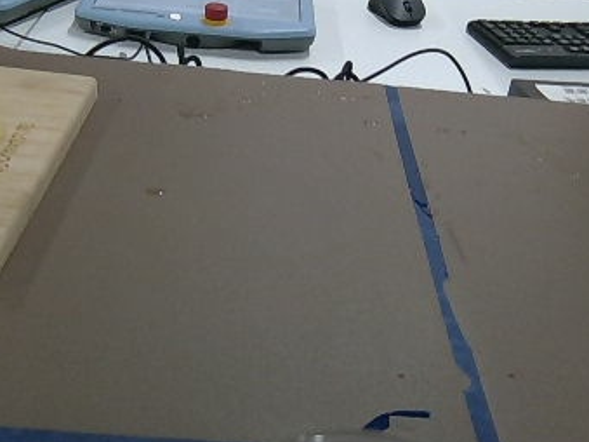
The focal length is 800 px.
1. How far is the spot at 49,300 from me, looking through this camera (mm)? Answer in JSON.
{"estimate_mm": 405}
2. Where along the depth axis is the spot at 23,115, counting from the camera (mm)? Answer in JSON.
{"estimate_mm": 525}
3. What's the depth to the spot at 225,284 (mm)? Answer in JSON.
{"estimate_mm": 433}
